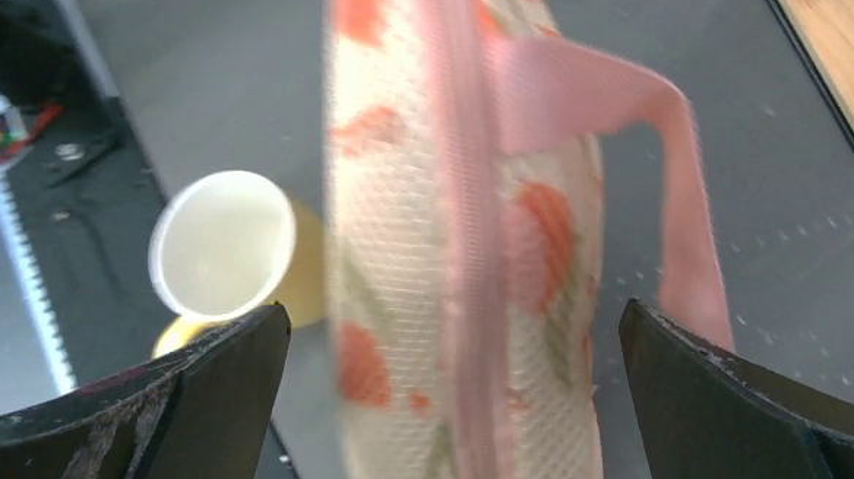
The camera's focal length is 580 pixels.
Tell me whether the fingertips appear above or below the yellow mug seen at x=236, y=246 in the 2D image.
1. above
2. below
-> 2. below
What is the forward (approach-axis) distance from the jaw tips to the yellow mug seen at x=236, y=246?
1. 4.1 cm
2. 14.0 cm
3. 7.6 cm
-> 2. 14.0 cm
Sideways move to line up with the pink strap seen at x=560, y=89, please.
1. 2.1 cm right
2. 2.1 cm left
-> 1. 2.1 cm right
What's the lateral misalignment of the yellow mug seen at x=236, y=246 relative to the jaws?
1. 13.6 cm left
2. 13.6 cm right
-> 1. 13.6 cm left
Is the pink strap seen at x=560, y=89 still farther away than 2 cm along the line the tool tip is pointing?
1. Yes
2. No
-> 2. No
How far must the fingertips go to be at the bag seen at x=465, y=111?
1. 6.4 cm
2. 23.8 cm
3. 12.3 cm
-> 1. 6.4 cm
